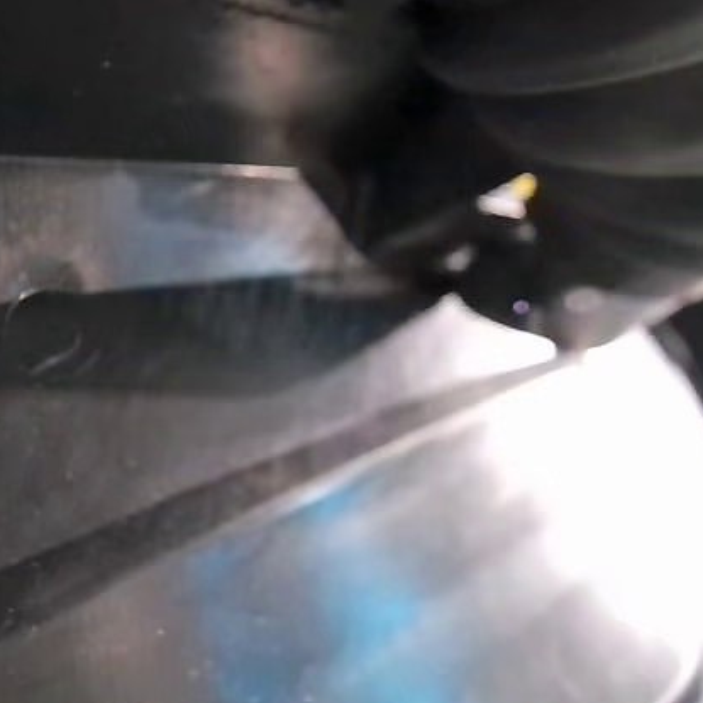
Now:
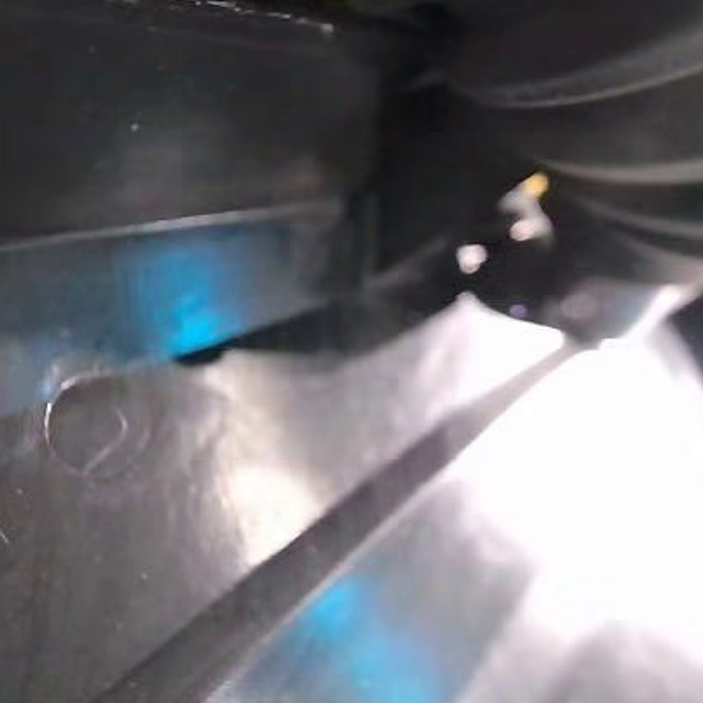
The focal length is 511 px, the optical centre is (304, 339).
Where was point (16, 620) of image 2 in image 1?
moved
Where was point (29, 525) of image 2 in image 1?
moved
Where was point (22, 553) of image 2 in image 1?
moved
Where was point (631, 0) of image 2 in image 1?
on the gripper
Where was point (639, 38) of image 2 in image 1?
on the gripper
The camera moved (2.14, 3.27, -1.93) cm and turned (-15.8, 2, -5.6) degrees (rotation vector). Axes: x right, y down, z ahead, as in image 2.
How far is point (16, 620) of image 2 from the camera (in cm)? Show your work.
In image 1: it moved, so can't triangulate
Depth by eye ≈ 7.3 cm
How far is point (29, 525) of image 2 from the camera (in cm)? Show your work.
In image 1: it moved, so can't triangulate
Depth by eye ≈ 7.8 cm
